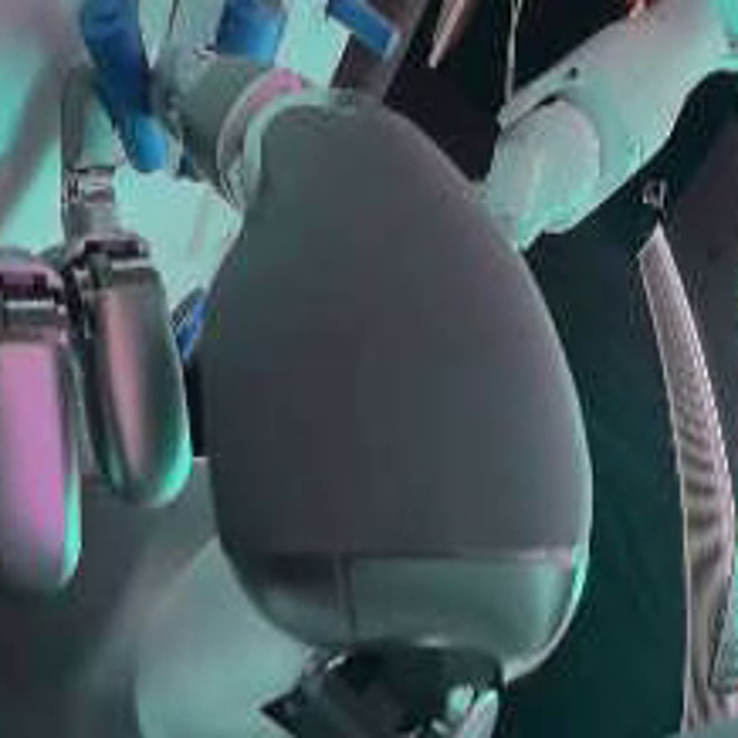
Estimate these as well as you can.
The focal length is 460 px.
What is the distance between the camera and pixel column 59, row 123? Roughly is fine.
Around 10 centimetres.

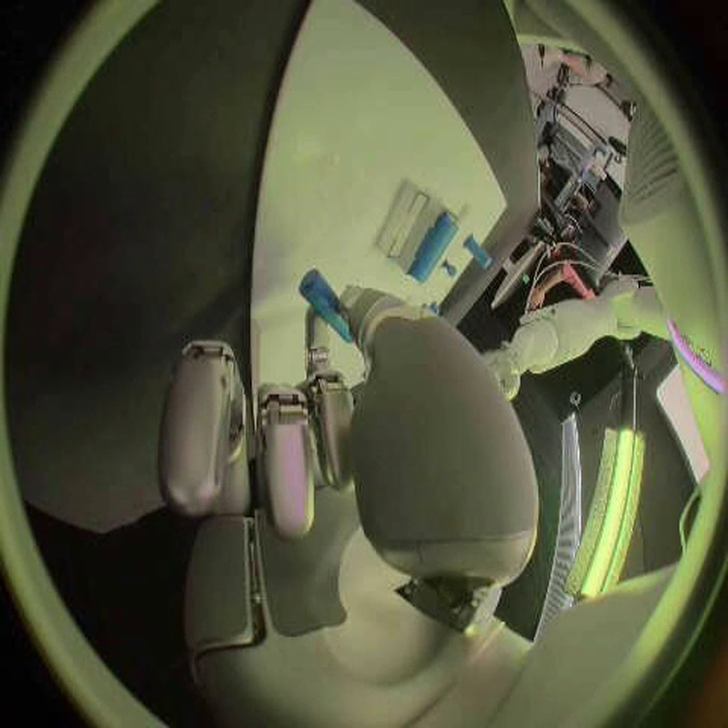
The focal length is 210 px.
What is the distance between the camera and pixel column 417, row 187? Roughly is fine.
Around 14 centimetres.

